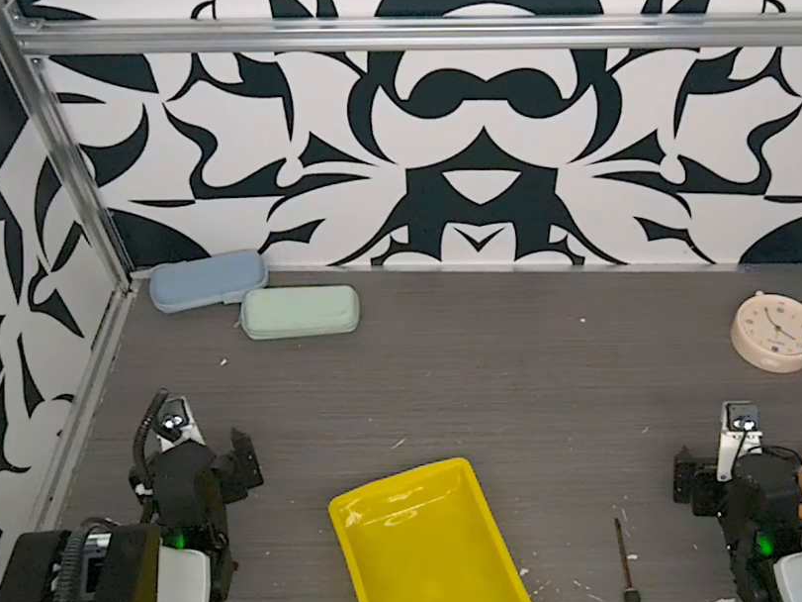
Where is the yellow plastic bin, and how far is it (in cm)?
(439, 599), 91.5 cm
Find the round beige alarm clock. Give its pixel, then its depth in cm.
(771, 333), 112.4 cm
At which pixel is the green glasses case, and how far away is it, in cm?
(313, 310), 114.5 cm
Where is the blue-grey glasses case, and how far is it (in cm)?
(174, 286), 118.3 cm
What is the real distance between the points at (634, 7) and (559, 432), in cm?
56.3
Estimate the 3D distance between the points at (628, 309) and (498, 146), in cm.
32.6
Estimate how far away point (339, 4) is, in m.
0.946
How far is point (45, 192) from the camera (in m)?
1.066
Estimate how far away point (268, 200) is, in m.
1.183
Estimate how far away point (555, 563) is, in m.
0.922
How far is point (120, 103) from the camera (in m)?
1.040
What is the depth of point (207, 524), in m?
0.741
